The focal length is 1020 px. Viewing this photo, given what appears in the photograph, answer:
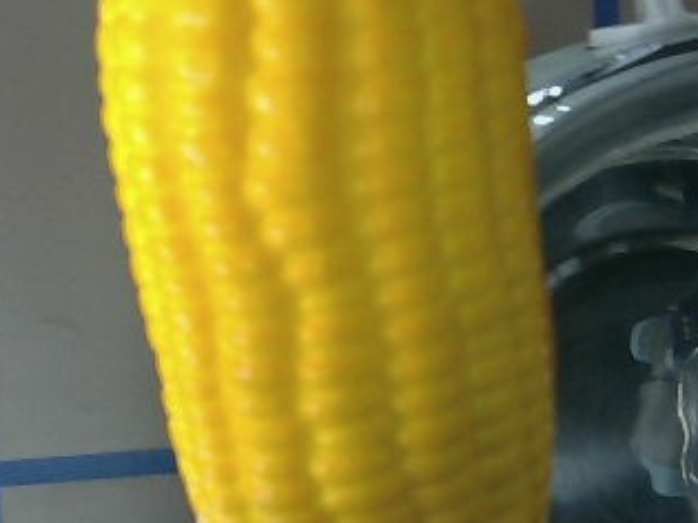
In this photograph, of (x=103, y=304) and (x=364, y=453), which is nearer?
(x=364, y=453)

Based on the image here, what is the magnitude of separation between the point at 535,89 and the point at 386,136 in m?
0.183

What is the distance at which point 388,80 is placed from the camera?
0.329 ft

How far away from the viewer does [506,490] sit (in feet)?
0.391

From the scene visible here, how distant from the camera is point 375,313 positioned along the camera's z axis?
0.106 metres

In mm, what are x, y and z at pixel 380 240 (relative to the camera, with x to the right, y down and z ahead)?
(3, -2, 104)

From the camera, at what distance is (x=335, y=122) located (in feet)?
0.327

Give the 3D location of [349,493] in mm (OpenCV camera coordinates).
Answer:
(0, 25, 112)

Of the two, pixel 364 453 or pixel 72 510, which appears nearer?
pixel 364 453

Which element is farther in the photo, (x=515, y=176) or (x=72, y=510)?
(x=72, y=510)

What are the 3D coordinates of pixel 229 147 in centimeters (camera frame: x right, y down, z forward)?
(-1.2, -1.1, 10.0)

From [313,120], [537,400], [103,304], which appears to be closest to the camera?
[313,120]

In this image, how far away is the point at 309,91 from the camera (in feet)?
0.322

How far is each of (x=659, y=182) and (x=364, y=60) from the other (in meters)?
0.264

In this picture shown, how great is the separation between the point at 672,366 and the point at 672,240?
1.80 inches

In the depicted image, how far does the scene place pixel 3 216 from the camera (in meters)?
0.371

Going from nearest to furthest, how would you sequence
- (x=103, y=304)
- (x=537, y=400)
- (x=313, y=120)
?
(x=313, y=120) < (x=537, y=400) < (x=103, y=304)

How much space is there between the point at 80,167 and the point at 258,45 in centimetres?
29.0

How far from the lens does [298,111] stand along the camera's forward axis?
98mm

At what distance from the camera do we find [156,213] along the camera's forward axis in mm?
106

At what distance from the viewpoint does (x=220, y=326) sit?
4.24 inches

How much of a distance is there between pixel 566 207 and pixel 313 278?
250mm

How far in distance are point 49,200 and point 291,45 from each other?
0.295 meters
